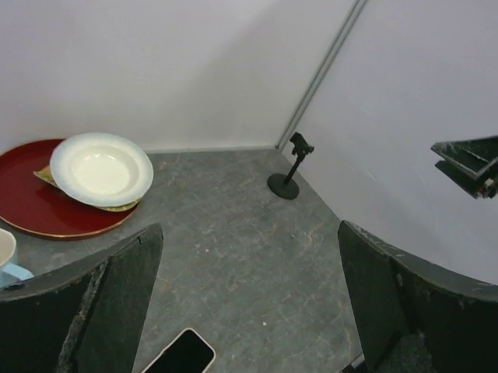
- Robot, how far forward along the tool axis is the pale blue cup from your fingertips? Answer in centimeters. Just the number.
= 9.5
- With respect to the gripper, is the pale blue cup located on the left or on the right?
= left
